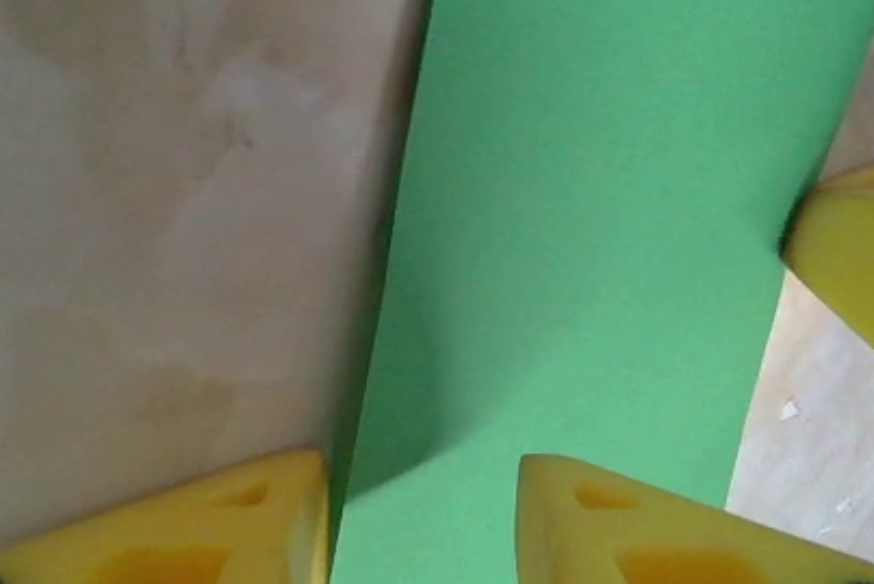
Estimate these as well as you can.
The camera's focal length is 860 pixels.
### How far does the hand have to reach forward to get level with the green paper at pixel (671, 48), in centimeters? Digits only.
3.4

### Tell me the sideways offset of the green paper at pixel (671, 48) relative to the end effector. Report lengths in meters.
right: 0.031

